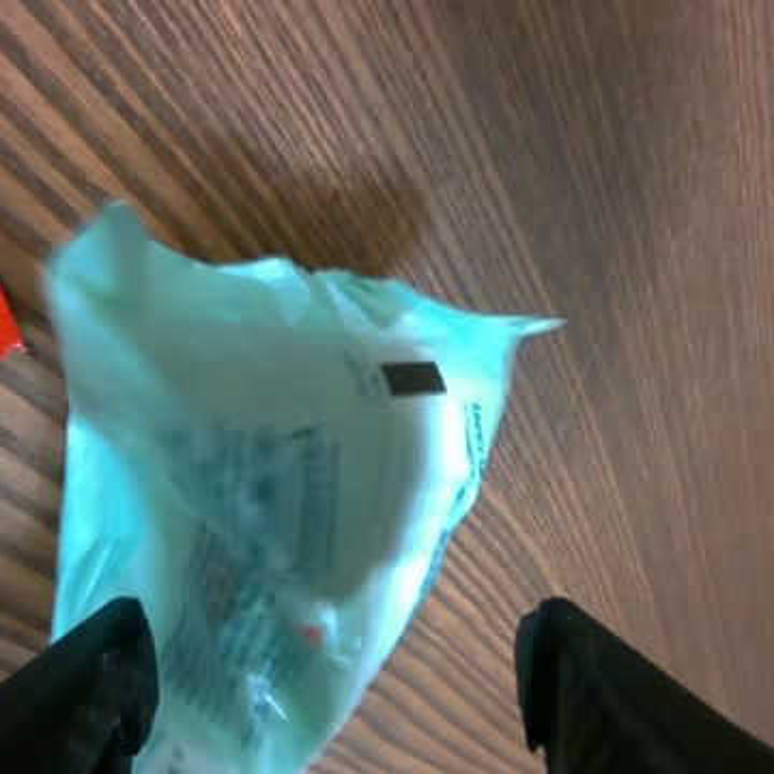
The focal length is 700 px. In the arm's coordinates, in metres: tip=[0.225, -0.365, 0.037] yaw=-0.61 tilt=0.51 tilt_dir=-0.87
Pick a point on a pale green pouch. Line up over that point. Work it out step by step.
Pale green pouch: pixel (289, 390)
Where the gripper would land: (327, 614)
Gap right in the image ≈ 0.002 m
Gap up in the image ≈ 0.028 m
Image right, in the arm's axes = (cos(yaw), sin(yaw)) = (cos(-0.61), sin(-0.61)) = (0.820, -0.573)
Image up, in the arm's axes = (-sin(yaw), cos(yaw)) = (0.573, 0.820)
Move = gap right * image right + gap up * image up = 0.002 * (0.820, -0.573) + 0.028 * (0.573, 0.820) = (0.018, 0.022) m
Goal = tip + move = (0.225, -0.365) + (0.018, 0.022) = (0.243, -0.343) m
Distance to move = sqrt(0.018^2 + 0.022^2) = 0.028 m
Lined up before the move (within 0.02 m)? 0.028 >= 0.02, so no
